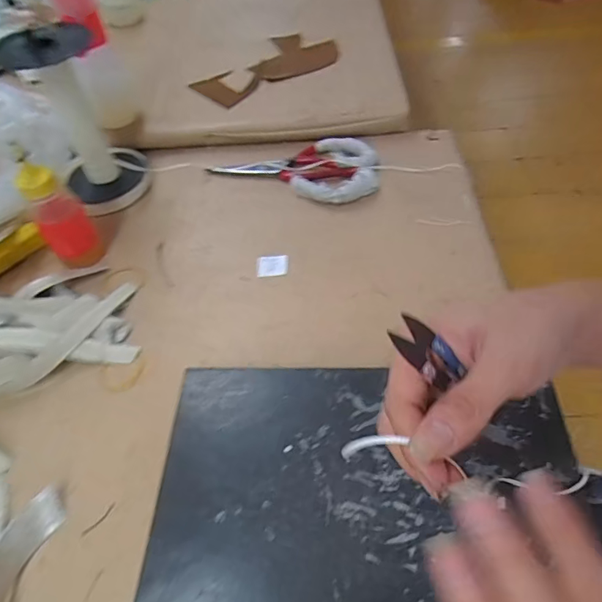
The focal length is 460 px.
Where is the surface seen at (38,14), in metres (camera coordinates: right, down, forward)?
(-0.241, -0.264, 0.424)

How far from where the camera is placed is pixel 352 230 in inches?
20.62

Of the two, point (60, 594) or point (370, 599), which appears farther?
point (60, 594)

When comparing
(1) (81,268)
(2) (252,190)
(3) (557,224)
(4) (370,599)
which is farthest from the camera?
(3) (557,224)

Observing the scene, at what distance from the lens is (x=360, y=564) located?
306mm

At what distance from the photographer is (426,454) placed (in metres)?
0.188

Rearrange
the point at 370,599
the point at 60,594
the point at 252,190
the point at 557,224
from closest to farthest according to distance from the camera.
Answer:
the point at 370,599, the point at 60,594, the point at 252,190, the point at 557,224

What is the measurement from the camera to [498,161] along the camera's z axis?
1.660 m

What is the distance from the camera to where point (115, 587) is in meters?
0.327

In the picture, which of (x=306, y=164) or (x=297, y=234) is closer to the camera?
(x=297, y=234)

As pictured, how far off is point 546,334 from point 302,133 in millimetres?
479

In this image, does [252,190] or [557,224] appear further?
[557,224]

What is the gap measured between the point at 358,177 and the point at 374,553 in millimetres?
386

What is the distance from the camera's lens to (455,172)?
556 mm

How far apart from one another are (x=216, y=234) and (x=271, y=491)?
300 millimetres

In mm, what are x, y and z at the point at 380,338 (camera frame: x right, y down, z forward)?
(74, 35, 432)

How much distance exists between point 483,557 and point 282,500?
0.647 feet

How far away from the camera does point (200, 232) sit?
53.5 cm

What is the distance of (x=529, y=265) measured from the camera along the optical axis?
1505 millimetres

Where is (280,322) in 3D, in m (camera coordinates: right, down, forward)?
(-0.020, 0.021, 0.455)

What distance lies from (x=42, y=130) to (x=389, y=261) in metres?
0.416

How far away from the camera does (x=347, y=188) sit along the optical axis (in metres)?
0.532

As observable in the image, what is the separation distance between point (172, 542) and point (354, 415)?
0.161 meters
